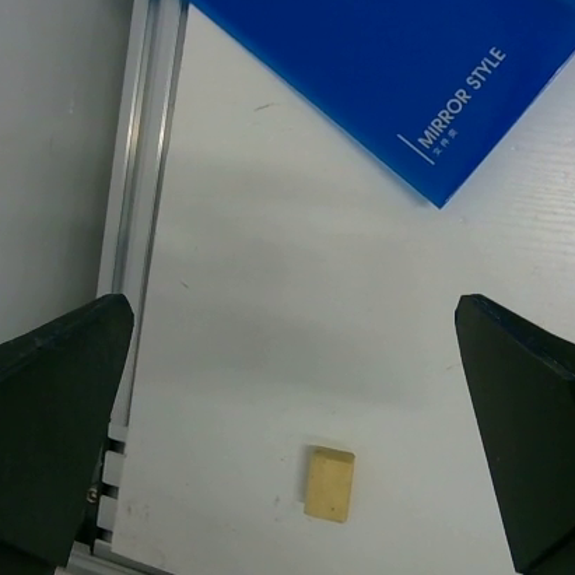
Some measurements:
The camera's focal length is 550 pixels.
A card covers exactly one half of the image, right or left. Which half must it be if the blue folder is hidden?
right

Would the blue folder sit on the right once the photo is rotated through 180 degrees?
no

